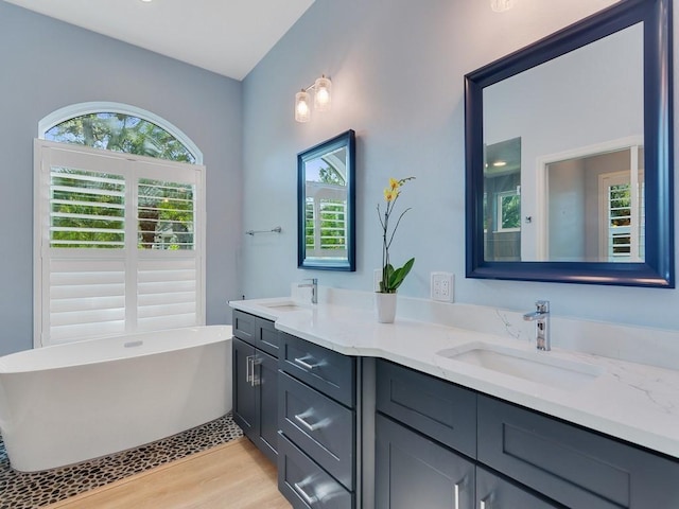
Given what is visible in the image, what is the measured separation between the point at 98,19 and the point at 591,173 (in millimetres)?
3329

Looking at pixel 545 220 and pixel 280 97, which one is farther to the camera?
pixel 280 97

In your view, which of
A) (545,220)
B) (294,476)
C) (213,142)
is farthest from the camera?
(213,142)

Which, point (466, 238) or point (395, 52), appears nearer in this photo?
point (466, 238)

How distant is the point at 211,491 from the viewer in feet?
5.62

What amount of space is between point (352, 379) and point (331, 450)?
322 millimetres

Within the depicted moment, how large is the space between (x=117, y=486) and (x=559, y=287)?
2275mm

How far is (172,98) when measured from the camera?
303 centimetres

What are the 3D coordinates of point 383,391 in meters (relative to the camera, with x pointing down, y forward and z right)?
(0.46, 1.13, 0.15)

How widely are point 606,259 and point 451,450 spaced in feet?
2.43

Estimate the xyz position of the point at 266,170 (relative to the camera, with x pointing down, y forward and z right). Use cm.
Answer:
(-74, 296, -64)

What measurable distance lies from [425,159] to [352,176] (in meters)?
0.51

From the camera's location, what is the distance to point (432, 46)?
5.09 feet

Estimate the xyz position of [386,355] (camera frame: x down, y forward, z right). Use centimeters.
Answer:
(33, 110, 15)

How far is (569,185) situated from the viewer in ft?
3.72

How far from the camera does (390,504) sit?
109cm

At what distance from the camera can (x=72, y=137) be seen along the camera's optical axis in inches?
106

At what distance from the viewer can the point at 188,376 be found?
224 cm

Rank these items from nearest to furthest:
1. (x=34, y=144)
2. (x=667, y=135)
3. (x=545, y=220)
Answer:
(x=667, y=135) < (x=545, y=220) < (x=34, y=144)

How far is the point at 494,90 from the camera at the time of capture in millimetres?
1334

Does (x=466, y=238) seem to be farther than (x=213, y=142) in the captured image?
No

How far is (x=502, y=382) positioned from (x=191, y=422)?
2158 mm

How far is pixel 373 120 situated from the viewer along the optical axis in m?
1.87
